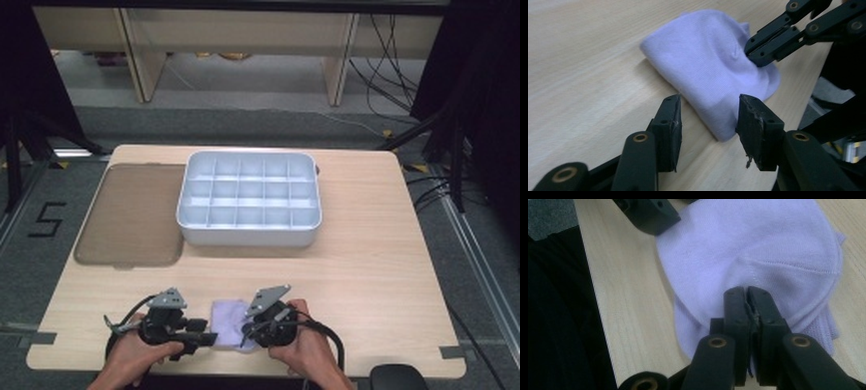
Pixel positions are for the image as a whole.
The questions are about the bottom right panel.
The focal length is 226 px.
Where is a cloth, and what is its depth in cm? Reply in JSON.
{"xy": [753, 232], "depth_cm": 9.8}
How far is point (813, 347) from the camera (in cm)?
6.2
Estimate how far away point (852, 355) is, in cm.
11.0
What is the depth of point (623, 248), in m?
0.139
